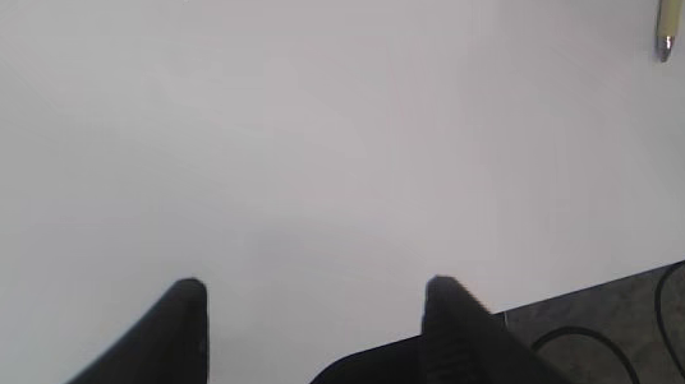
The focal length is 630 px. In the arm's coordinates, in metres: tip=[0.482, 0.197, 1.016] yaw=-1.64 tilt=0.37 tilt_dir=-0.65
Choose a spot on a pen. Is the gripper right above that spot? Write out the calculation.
Pen: at (671, 15)
Going straight down, the gripper lands at: (222, 185)
Offset right in the picture ≈ 0.288 m
Offset up in the picture ≈ 0.106 m
Picture right, in the arm's axes = (cos(yaw), sin(yaw)) = (cos(-1.64), sin(-1.64)) = (-0.069, -0.998)
Picture up, in the arm's axes = (-sin(yaw), cos(yaw)) = (0.998, -0.069)
Move = offset right × picture right + offset up × picture up = 0.288 × (-0.069, -0.998) + 0.106 × (0.998, -0.069) = (0.086, -0.295) m
Target = tip + move = (0.482, 0.197) + (0.086, -0.295) = (0.568, -0.098) m
Length of the move = √(0.086² + (-0.295)²) = 0.307 m
Lined up (within 0.02 m)? 0.307 ≥ 0.02, so no
